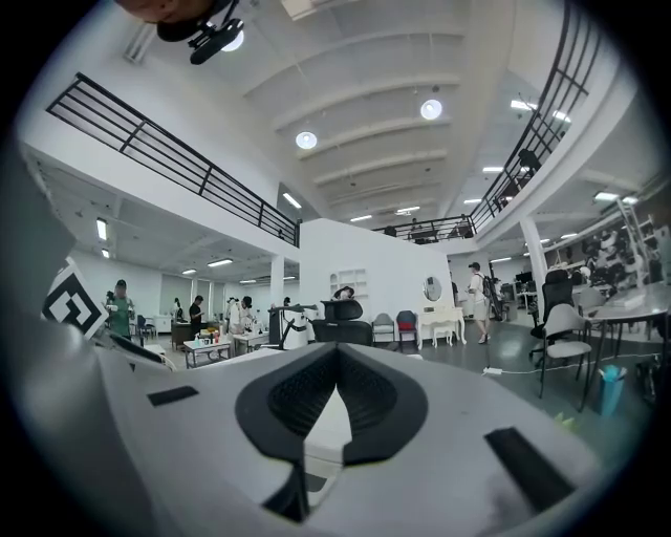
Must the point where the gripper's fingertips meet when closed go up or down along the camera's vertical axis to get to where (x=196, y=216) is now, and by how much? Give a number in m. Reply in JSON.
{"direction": "up", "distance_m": 0.798}

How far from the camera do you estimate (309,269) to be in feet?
14.938

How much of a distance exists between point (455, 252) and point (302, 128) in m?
6.518

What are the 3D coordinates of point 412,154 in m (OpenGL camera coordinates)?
(3.033, 4.281, -5.135)

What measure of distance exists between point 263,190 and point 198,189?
198.9cm

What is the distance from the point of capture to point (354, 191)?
23.408ft

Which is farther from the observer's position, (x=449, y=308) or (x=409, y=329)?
(x=409, y=329)

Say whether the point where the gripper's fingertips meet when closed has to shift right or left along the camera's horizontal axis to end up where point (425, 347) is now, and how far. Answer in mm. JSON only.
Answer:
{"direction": "right", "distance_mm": 1940}

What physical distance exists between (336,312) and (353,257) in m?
3.130

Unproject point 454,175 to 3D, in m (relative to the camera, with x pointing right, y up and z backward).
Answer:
(4.741, 3.485, -4.919)

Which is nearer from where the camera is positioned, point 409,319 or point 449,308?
point 449,308

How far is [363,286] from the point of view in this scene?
12.661 ft

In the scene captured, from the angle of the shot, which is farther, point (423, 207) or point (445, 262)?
point (423, 207)

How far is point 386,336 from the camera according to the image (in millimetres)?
3542

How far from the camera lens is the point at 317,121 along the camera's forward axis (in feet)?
12.884

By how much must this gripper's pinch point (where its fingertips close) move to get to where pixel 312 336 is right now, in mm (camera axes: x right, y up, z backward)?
(-549, -1724, -3466)

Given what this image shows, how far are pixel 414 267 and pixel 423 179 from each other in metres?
5.203

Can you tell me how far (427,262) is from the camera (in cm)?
359.5

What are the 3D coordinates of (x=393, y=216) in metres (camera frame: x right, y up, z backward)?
(3.395, 2.718, -8.731)

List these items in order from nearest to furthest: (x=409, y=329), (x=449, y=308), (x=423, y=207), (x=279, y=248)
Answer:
(x=449, y=308) < (x=409, y=329) < (x=279, y=248) < (x=423, y=207)

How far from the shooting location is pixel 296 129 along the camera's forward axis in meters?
4.126

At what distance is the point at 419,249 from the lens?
3714 mm

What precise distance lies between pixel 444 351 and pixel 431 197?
306.03 inches

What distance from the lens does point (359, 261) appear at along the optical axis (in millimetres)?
4079

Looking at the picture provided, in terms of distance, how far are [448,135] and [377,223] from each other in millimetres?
5814

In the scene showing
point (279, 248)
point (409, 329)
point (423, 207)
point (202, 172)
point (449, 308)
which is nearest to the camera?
point (202, 172)

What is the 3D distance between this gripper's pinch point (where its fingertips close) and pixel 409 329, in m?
3.933
